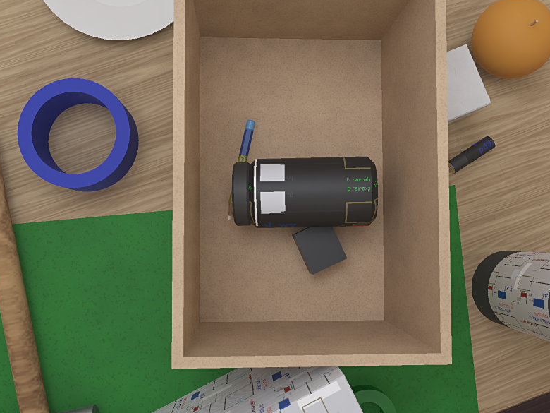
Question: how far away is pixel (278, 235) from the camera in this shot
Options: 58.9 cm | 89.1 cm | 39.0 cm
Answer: 58.9 cm

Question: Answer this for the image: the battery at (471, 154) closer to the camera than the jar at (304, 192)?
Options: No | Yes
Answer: No

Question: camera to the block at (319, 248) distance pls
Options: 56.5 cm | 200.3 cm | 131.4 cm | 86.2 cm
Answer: 56.5 cm

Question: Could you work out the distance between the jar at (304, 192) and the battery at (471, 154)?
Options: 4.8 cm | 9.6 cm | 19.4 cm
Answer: 19.4 cm

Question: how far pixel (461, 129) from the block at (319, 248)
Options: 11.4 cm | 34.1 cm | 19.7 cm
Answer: 19.7 cm

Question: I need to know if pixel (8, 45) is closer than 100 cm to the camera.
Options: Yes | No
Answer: Yes

